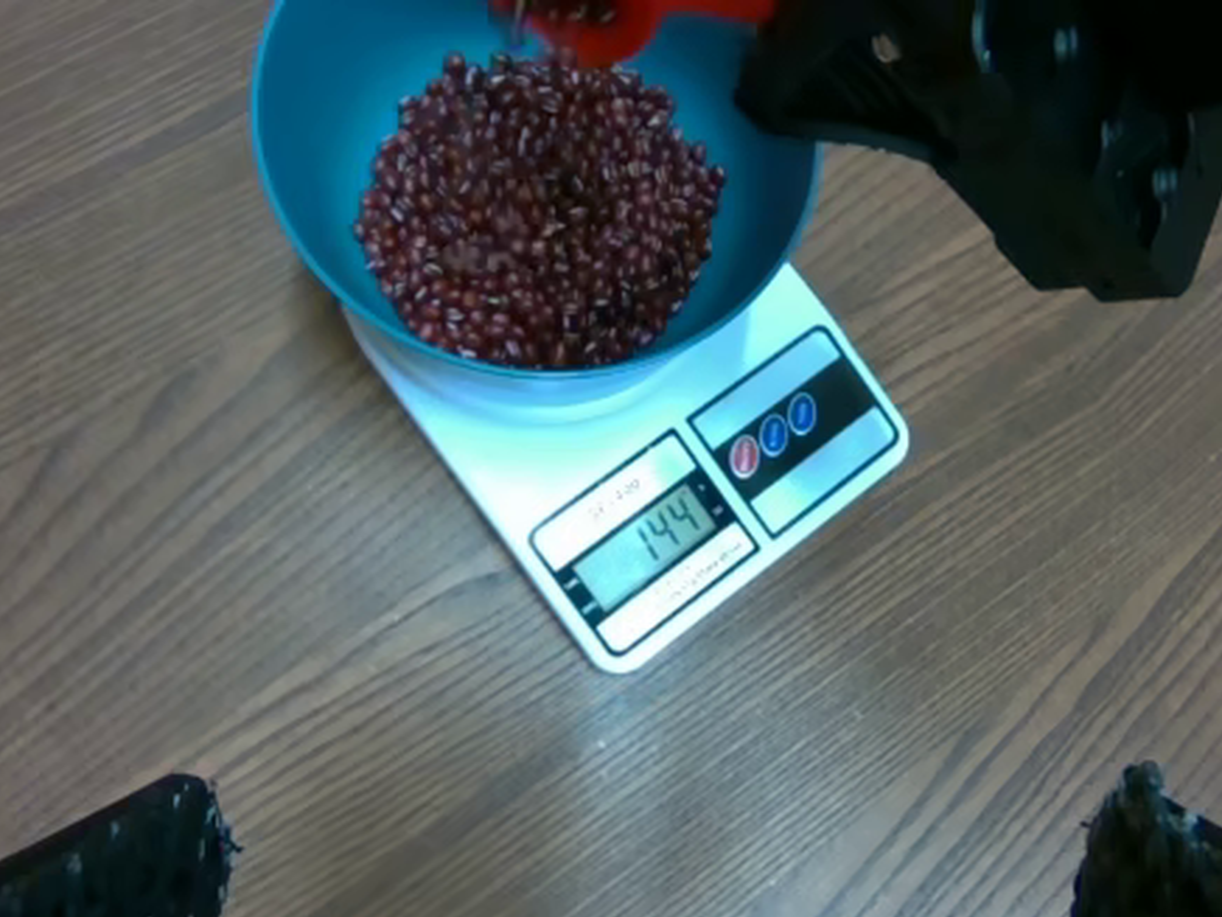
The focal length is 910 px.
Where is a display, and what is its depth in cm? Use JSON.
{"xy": [640, 551], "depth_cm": 33.0}
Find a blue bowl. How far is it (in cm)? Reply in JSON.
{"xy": [351, 54], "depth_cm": 29.2}
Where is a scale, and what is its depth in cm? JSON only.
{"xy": [651, 480], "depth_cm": 33.3}
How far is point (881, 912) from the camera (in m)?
0.334
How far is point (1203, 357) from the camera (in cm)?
39.9
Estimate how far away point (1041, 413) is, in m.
0.382
